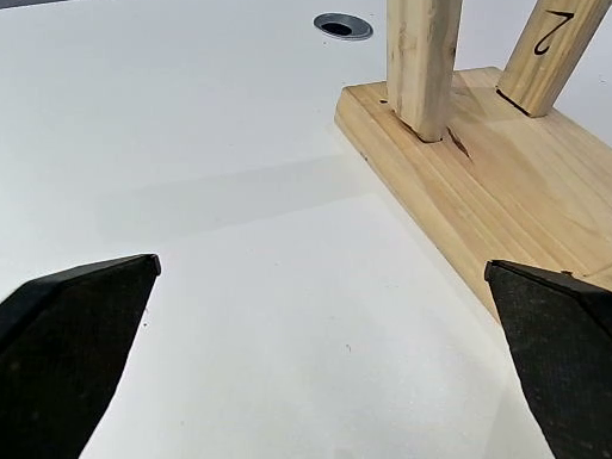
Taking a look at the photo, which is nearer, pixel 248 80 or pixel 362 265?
pixel 362 265

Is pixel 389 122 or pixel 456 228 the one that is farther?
pixel 389 122

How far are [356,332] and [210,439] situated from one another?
69 millimetres

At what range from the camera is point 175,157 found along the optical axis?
0.735 ft

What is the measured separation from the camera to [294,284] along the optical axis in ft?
0.567

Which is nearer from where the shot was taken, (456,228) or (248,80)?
(456,228)

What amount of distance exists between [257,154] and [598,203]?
199 mm

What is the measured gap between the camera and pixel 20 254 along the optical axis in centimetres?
17.3

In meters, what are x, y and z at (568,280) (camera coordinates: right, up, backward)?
(0.055, -0.011, -0.072)

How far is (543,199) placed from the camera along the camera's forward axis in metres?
0.189

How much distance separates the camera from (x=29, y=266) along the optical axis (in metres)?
0.170

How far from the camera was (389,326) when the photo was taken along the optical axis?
6.36 inches

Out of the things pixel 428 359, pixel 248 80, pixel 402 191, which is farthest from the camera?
pixel 248 80

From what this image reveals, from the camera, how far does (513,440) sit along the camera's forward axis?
0.132 meters

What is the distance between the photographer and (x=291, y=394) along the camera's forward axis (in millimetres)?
140

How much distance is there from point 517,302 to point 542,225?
0.123 metres

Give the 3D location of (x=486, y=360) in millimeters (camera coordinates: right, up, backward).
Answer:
(79, -58, -153)

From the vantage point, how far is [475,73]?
28.3 cm

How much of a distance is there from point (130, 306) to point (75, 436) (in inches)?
1.09

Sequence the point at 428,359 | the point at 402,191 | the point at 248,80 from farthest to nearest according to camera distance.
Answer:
the point at 248,80 > the point at 402,191 > the point at 428,359

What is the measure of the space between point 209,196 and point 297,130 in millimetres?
83

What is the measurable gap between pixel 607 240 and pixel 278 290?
0.167 m

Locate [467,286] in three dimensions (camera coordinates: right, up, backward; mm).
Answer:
(82, -29, -177)
